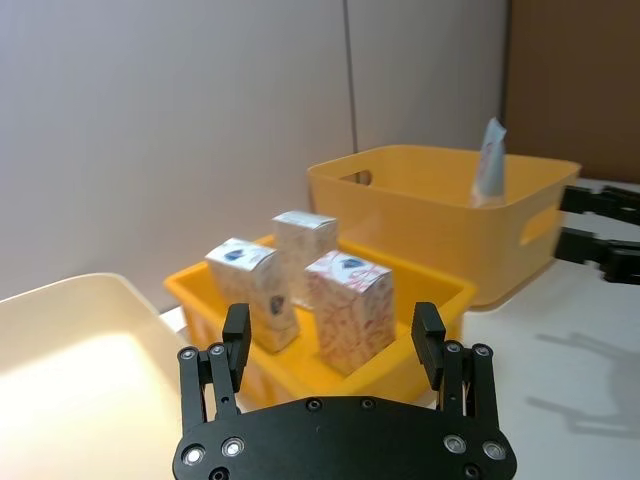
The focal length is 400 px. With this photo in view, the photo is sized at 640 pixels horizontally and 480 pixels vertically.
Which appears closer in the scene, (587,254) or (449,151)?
(587,254)

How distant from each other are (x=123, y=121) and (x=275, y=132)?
18.5cm

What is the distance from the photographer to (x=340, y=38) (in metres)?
0.541

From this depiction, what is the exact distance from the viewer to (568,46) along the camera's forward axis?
28.37 inches

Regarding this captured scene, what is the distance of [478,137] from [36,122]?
78.0 cm

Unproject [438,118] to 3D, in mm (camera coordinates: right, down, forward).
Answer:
(223, -230, 732)

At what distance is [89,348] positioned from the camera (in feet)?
1.310

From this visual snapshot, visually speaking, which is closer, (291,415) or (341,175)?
(291,415)

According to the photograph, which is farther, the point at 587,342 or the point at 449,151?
the point at 449,151

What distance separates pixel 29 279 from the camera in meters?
0.372

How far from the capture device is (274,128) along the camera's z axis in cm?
50.8

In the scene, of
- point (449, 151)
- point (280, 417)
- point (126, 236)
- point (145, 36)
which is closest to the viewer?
point (280, 417)

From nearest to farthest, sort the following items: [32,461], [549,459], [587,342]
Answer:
[549,459] → [32,461] → [587,342]

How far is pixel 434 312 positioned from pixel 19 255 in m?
0.381

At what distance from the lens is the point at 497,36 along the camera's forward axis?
78.4 cm

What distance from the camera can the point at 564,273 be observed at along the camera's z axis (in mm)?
457

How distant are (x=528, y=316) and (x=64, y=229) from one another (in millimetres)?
466

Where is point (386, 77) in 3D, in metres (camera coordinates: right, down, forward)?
(0.106, -0.259, 0.618)

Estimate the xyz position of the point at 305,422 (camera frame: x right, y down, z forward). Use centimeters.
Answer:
(-0.4, 5.9, 12.7)

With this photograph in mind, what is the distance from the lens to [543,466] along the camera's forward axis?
0.825 feet

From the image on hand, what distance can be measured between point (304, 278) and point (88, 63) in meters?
0.290

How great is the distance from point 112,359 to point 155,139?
229mm

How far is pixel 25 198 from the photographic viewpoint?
35.4 cm
